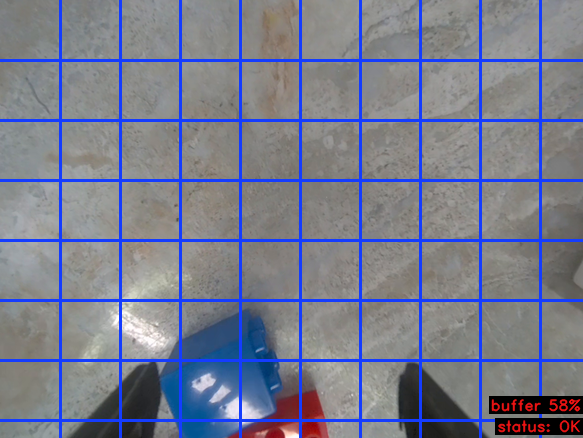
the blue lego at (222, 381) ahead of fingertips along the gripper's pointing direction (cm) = 3
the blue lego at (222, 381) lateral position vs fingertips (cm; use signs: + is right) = -2
